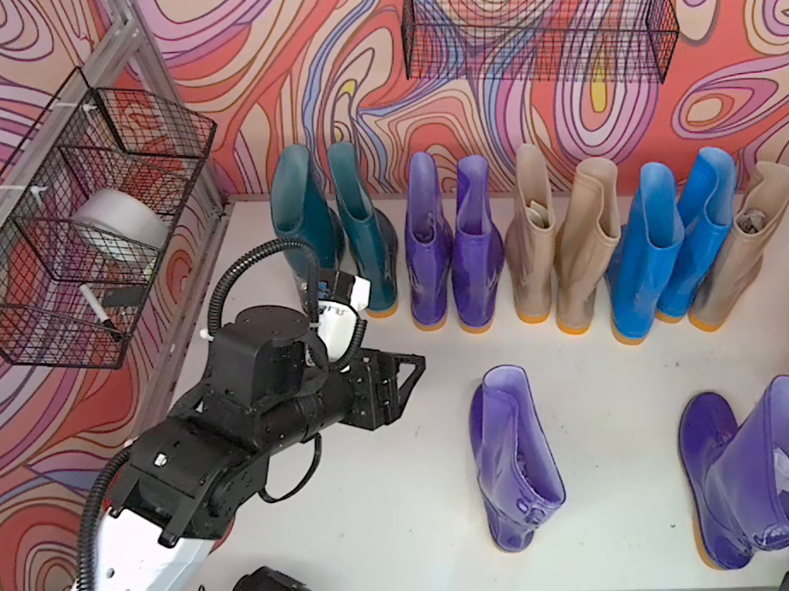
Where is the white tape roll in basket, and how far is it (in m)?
(113, 211), 0.756 m
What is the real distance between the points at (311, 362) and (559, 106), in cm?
70.0
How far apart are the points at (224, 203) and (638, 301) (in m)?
0.826
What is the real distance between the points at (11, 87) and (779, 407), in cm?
95.6
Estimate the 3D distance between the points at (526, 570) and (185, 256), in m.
0.818
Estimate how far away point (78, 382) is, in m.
0.859
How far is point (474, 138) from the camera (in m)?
1.168
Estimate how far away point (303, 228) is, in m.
0.830
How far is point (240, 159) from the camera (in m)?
1.191
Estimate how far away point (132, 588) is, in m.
0.406
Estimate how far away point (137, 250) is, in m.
0.723
